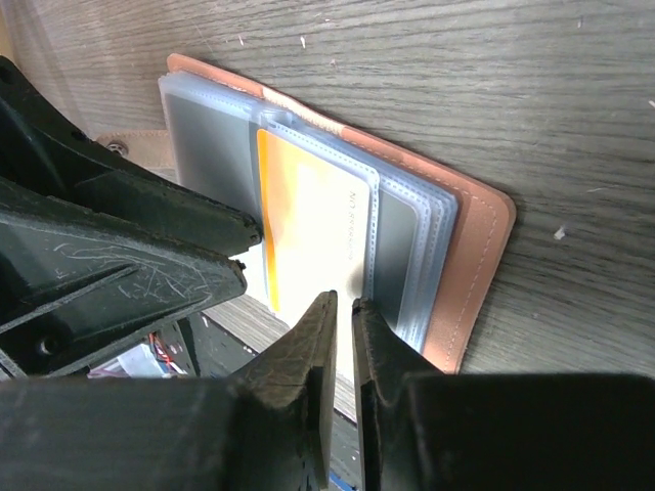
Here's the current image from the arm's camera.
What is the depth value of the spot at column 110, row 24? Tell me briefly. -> The estimated depth of the spot at column 110, row 24 from the camera is 24.0 centimetres.
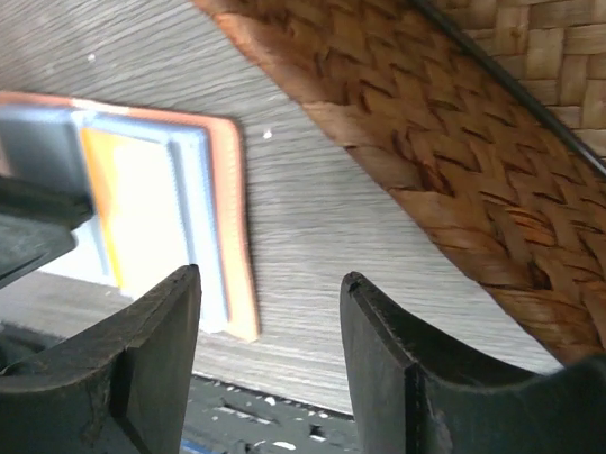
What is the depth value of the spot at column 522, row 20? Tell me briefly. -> The estimated depth of the spot at column 522, row 20 from the camera is 12.0 centimetres.
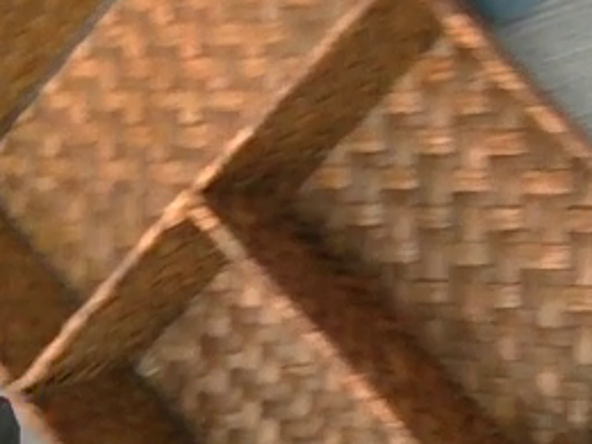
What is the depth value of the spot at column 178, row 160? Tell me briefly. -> The estimated depth of the spot at column 178, row 160 from the camera is 39.4 centimetres.
